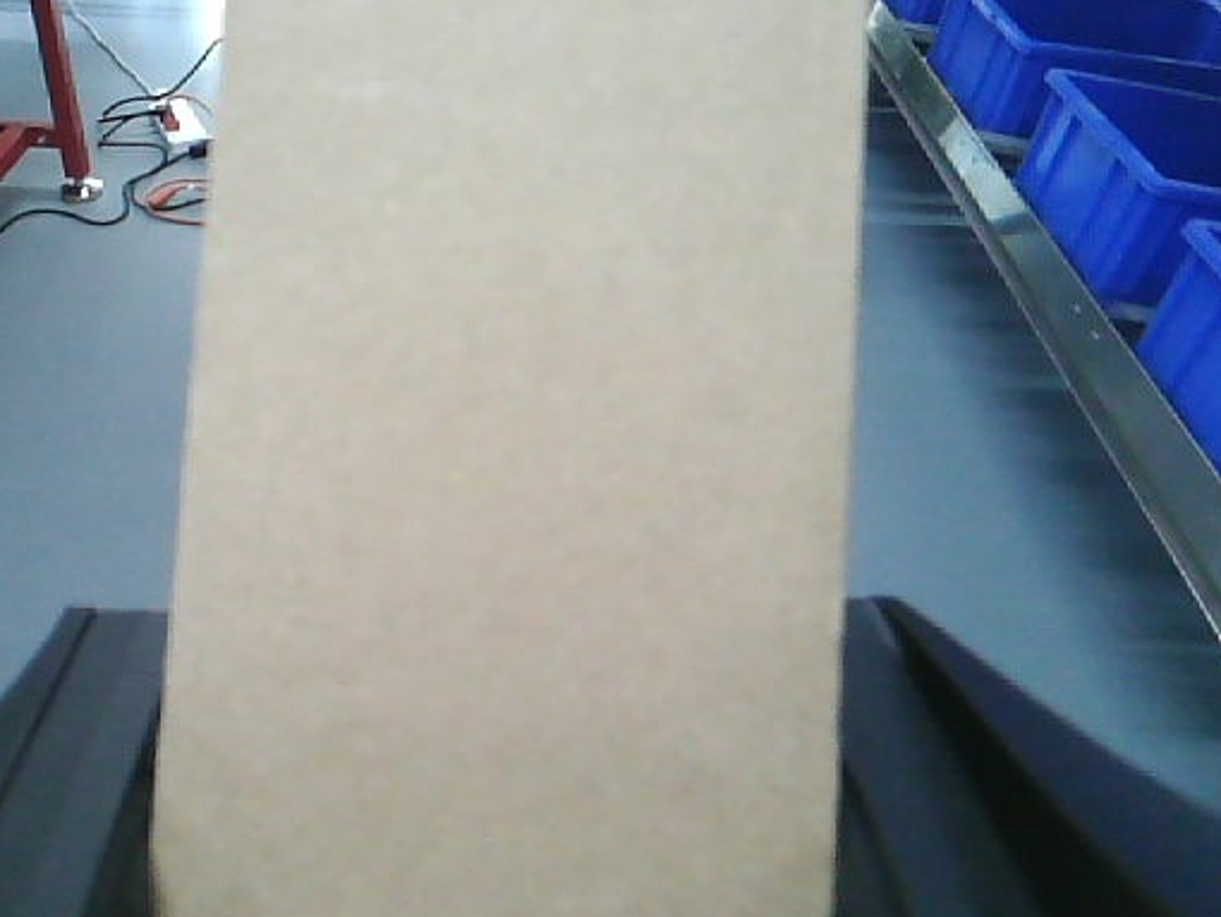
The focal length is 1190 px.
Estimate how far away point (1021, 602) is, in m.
1.530
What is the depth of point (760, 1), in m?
0.083
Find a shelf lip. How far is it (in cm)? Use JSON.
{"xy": [1042, 281], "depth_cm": 157.3}
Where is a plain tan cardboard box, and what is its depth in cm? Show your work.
Location: (515, 401)
Edge pixels: (192, 383), (852, 412)
Span in the image = √((852 − 192)² + (412 − 383)²) = 661 px
Real span ≈ 4.4 cm
Distance from the camera = focal length × real span / span in the image = 1190 × 4.4 / 661 = 7.9 cm
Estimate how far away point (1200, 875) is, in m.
0.065
